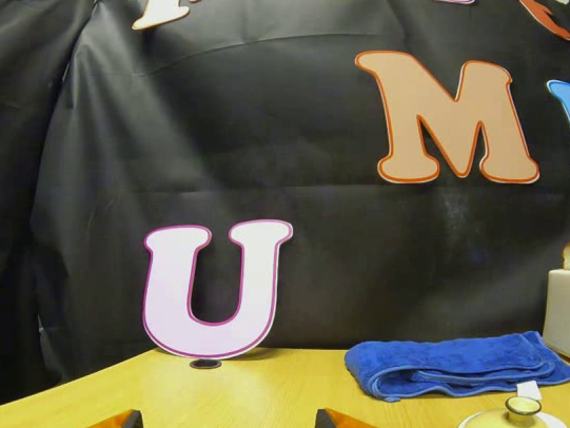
Input: Give the depth of the spot at pixel (311, 206) relative to the camera.
Output: Maybe 27.1in.
Input: Tell me if the spot at pixel (504, 390) is farther away than the spot at pixel (81, 291).
Output: No
Input: is the spot at pixel (239, 364) nearer to camera compared to the spot at pixel (266, 300)
Output: Yes
Input: How much distance separates the camera from the spot at pixel (334, 120)?
Output: The depth is 27.9in.
Input: From the camera's point of view, is the spot at pixel (21, 105) more than 12in away?
Output: Yes
